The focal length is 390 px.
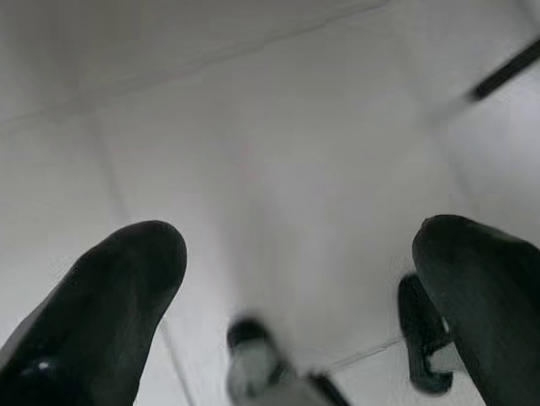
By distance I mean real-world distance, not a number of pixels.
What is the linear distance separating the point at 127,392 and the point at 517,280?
73mm

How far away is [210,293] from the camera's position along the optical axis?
60.1 cm

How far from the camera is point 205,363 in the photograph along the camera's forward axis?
0.587m

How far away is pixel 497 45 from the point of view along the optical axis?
83.3 centimetres

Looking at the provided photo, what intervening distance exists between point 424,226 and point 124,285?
7.2 cm

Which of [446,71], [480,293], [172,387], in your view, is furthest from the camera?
[446,71]

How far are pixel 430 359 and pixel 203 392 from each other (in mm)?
329

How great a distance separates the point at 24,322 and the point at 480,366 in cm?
8.4

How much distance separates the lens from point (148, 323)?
8.2 centimetres

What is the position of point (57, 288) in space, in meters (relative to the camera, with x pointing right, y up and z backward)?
(-0.037, -0.015, -0.069)

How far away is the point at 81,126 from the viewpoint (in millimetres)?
637

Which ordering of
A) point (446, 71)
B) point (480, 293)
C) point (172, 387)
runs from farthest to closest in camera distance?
1. point (446, 71)
2. point (172, 387)
3. point (480, 293)

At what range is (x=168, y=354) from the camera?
1.905 feet

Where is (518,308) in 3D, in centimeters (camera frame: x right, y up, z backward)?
(4.2, -1.8, -6.6)

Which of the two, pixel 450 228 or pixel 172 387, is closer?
pixel 450 228

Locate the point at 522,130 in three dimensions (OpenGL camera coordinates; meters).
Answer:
(0.506, 0.145, -0.789)

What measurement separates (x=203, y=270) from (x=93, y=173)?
227 millimetres

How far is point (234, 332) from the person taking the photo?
59.2cm

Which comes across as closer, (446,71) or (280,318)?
(280,318)

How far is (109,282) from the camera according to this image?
0.070 m

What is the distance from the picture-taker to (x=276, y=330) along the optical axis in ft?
1.982

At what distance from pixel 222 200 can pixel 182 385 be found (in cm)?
28.3

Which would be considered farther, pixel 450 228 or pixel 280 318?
pixel 280 318
